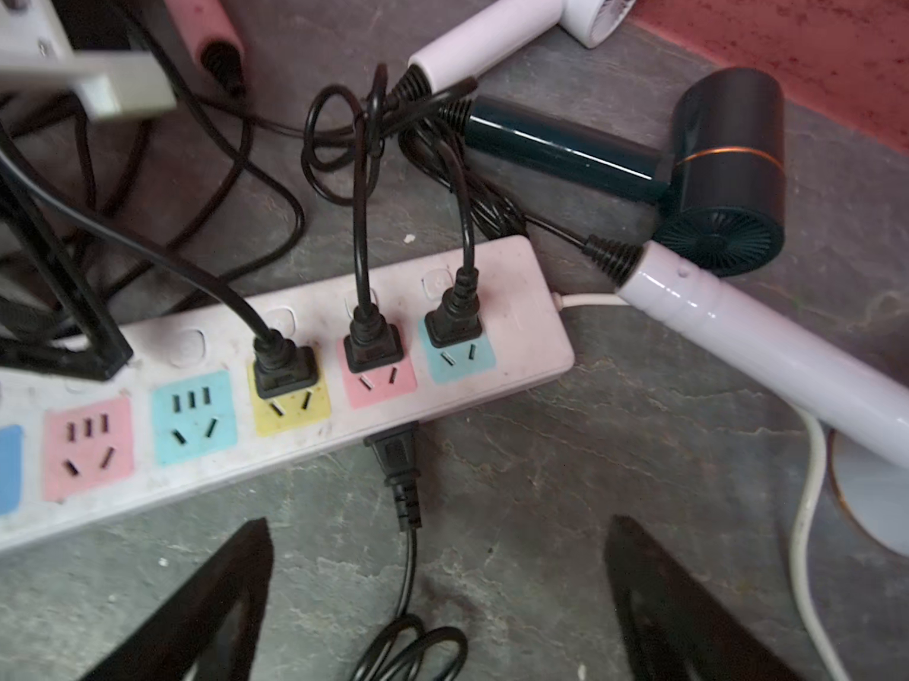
Query: Does the end effector have to travel left to line up with the power strip at (21,454)? (yes/no)
Result: yes
Query: Does the end effector have to travel left to line up with the black two-prong plug at (286,371)? (yes/no)
Result: yes
Query: Distance from the jaw tips to the black two-prong plug at (286,371) along the approach axis? Roughly is fine. Write numbers in words.
Result: seventy-eight millimetres
Query: i need the depth for the power strip at (21,454)
Roughly is fine. Write numbers in words.
Result: one hundred sixty-seven millimetres
